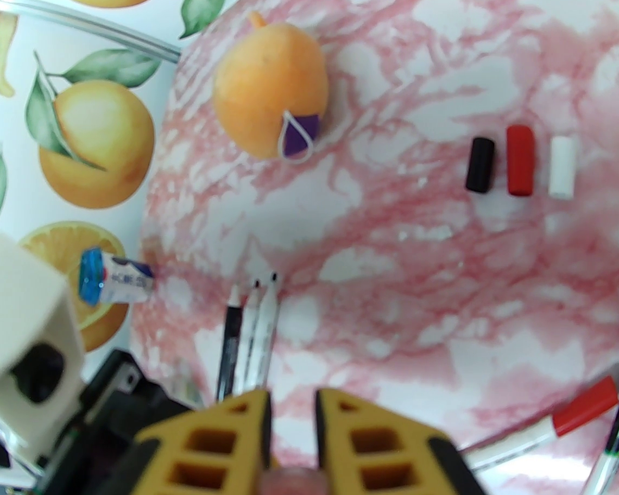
Give the depth of the spot at x=90, y=2 relative to the camera.
49.2 centimeters.
Camera-wise, the spot at x=548, y=461 or the spot at x=150, y=198, which is closer?
The spot at x=548, y=461.
So how far away from us is the spot at x=17, y=82 in this picture?
47.4 centimeters.
From where this photo was taken, how far away is the spot at x=199, y=343?
39.9 centimeters.
